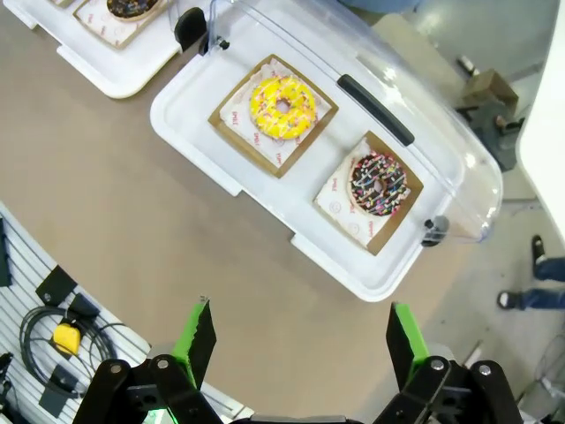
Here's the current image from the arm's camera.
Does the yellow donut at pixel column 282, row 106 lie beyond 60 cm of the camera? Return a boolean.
False
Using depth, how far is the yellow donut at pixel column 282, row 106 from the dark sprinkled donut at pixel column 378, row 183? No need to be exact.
Just about 18 cm.
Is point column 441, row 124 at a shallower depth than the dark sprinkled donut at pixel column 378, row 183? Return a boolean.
True
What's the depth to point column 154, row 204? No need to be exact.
Roughly 43 cm.
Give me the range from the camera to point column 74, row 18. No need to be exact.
It's about 39 cm away.
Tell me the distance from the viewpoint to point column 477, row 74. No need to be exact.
Approximately 154 cm.
